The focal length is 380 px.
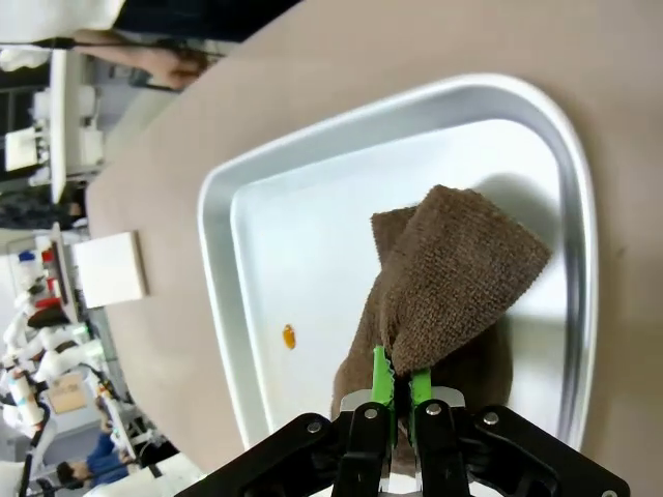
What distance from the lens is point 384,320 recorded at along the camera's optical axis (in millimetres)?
123

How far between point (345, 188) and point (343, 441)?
159 mm

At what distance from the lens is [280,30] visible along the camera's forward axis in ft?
0.785

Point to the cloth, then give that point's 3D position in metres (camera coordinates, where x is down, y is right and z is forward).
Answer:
[456,280], at (0.006, 0.041, 0.114)

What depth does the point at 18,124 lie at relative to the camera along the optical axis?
13.432 ft

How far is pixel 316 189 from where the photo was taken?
0.243 meters

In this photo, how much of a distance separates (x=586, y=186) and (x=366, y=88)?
0.133m

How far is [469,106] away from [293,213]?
14.5 cm

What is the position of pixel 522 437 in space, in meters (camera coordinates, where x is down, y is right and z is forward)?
(0.045, 0.049, 0.079)

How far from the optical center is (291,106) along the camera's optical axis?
9.67 inches

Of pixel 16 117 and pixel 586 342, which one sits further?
pixel 16 117

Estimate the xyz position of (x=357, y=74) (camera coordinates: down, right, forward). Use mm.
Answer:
(-108, 19, 203)

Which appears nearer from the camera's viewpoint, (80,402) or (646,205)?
(646,205)

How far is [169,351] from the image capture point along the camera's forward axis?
0.530 m

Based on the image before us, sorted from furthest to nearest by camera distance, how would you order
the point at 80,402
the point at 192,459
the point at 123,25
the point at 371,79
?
the point at 80,402, the point at 192,459, the point at 123,25, the point at 371,79

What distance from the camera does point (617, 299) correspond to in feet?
0.416

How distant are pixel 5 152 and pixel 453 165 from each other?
205.78 inches

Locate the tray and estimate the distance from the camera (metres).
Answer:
(212, 260), 0.320 metres

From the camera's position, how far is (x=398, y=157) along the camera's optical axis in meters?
0.195
